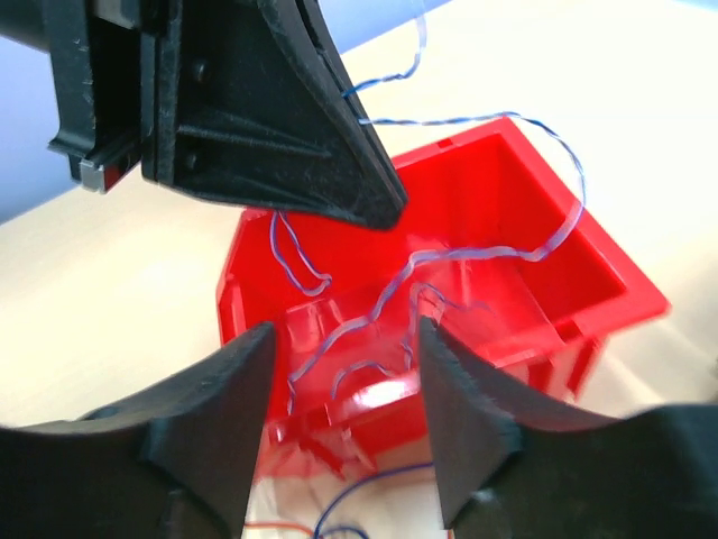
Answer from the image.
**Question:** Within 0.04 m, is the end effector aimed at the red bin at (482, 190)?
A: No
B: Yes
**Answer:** A: No

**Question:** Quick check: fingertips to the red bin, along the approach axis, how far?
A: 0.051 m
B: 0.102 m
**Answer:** B: 0.102 m

